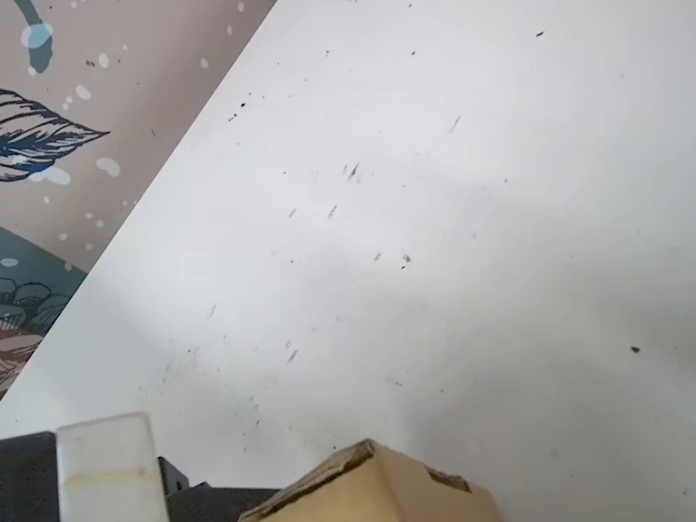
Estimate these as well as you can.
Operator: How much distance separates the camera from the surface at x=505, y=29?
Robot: 41.8 cm or so.
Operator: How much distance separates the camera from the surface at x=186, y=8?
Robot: 58.4 cm or so.
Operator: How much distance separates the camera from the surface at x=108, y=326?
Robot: 47.9 cm or so.
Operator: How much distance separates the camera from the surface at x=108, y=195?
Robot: 58.7 cm or so.
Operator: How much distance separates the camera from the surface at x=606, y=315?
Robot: 28.8 cm or so.
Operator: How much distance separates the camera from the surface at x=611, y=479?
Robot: 25.0 cm or so.
